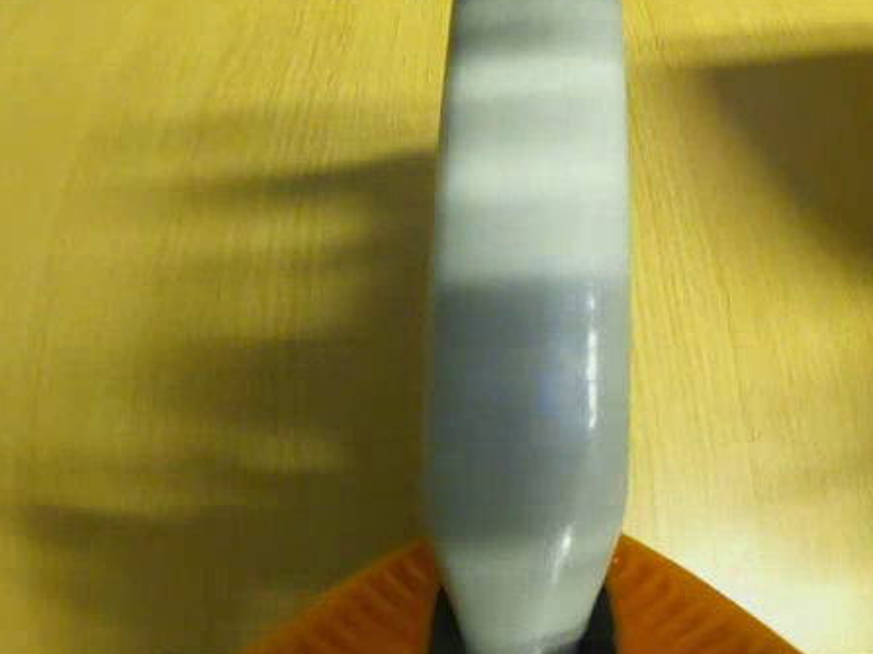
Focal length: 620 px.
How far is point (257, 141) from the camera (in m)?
0.230
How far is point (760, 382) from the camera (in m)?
0.197
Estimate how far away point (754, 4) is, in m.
0.289
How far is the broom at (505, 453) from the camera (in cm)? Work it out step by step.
Real span ~ 3.5 cm
Endpoints: (424, 453), (628, 455)
Span in the image = sqrt((628 - 424)**2 + (455 - 453)**2) = 204 px
Depth = focal length * real span / span in the image = 620 * 3.5 / 204 = 10.6 cm
